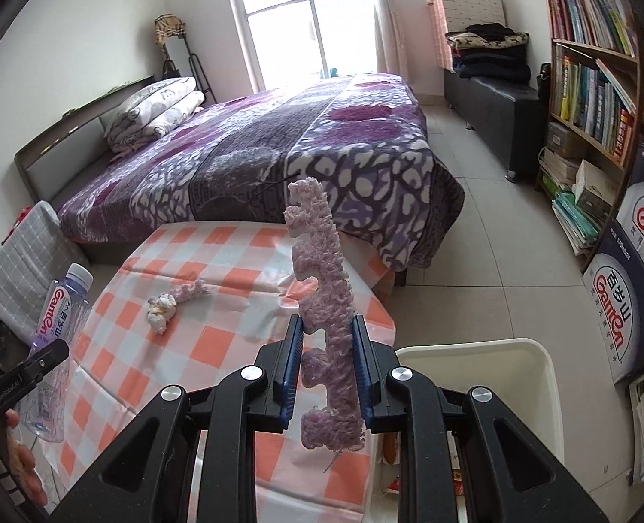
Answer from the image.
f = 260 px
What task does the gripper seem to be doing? Clearing trash from the table into the bin
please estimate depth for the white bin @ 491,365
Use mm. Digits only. 262
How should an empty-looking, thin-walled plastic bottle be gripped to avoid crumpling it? Gently, with light, even pressure
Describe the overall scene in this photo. A gripper with black jaws holds a bumpy, pale pink strip above a table with a checkered cover, where a plastic bottle and a crumpled wad also sit. A pale open bin stands beside the table. Behind them are a bed with a purple patterned cover, a bright window and a bookshelf on a tiled floor.
